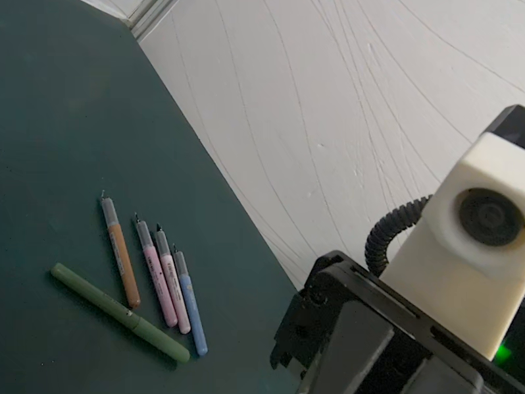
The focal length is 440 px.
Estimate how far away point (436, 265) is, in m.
0.17
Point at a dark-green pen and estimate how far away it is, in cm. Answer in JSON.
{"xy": [62, 273], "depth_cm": 34.3}
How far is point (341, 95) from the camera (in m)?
0.73
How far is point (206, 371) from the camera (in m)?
0.42
